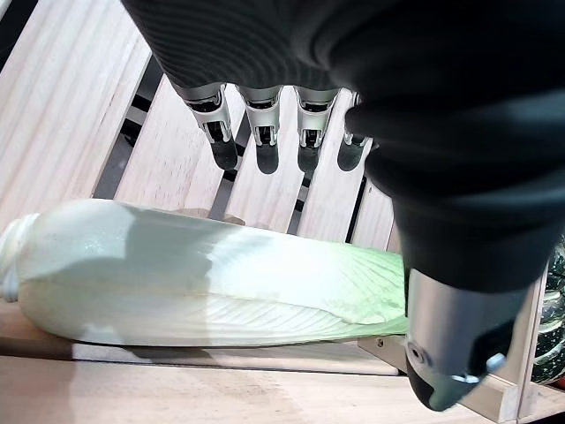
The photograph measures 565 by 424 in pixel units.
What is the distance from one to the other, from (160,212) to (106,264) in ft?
0.112

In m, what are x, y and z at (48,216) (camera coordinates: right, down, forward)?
(-0.090, -0.005, 0.104)

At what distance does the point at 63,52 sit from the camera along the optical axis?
15.8 cm

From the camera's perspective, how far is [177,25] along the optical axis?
0.066 m

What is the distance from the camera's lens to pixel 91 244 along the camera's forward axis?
0.106m

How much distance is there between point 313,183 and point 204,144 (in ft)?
0.333

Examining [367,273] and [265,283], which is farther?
[367,273]

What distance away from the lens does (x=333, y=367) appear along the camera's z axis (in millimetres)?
173

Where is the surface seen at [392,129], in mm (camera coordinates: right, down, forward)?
(19, -18, 50)

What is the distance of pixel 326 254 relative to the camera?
190mm

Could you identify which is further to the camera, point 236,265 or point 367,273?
point 367,273

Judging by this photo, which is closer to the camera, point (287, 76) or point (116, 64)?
point (287, 76)

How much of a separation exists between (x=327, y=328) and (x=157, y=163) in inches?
6.07

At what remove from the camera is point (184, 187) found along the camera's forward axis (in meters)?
0.196

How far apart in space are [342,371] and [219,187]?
0.153m

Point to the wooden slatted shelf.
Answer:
(79, 115)

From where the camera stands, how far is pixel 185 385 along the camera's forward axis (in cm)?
10.7

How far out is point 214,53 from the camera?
0.248ft
